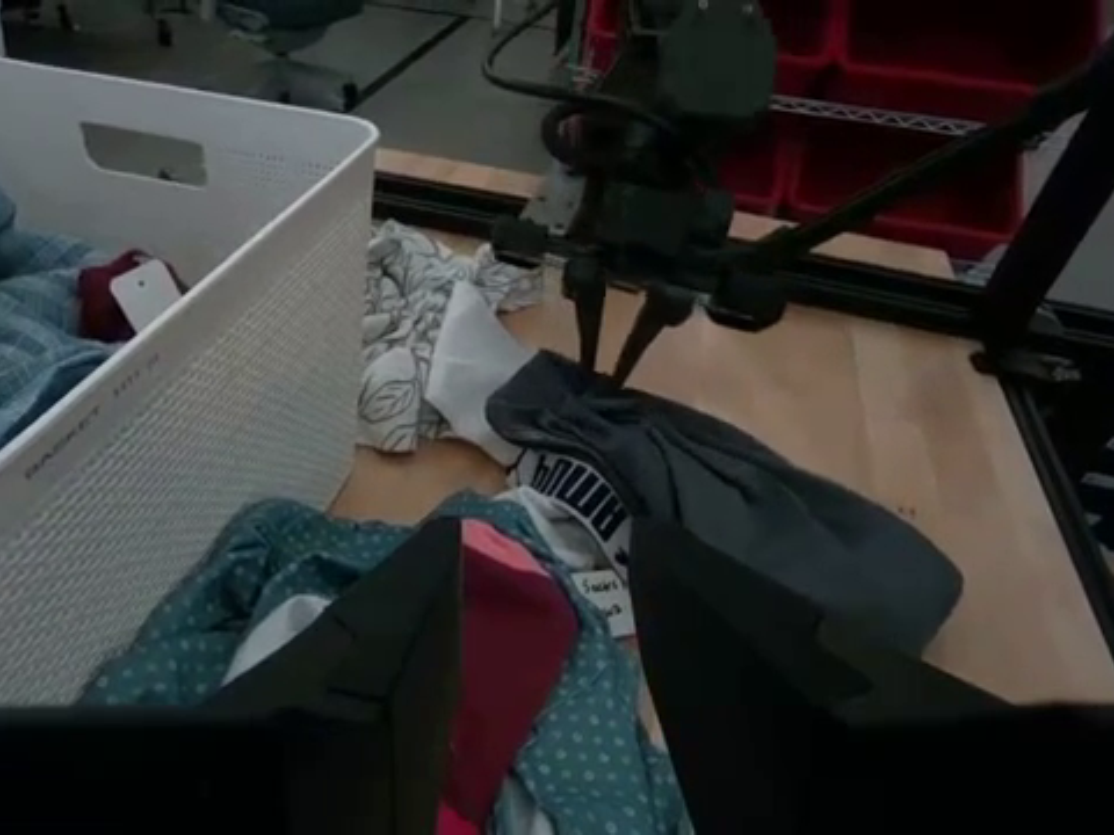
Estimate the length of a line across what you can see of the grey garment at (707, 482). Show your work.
Actual span: about 27.2 cm
Opposite edges: (508, 382), (952, 606)
Span in pixels = sqrt((952 - 508)^2 + (606 - 382)^2) = 497 px
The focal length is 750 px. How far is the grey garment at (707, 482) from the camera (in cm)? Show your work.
Depth = focal length * actual span / span in pixels = 750 * 27.2 / 497 = 41.0 cm
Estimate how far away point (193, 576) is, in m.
0.302
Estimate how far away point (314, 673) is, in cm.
6.3
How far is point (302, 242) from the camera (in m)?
0.309
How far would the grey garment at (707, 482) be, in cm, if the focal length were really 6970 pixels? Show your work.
Depth = focal length * actual span / span in pixels = 6970 * 27.2 / 497 = 381.5 cm
